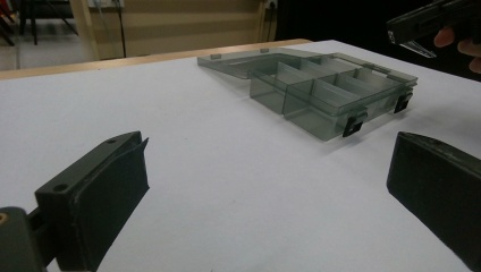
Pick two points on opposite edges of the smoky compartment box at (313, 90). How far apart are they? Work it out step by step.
True size ≈ 29.8 cm
Edge pixels: (206, 56), (383, 113)
Size in pixels = √((383 − 206)² + (113 − 56)²) = 186 px
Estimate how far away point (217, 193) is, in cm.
18.9
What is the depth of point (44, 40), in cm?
268.0
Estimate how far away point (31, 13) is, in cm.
268.1
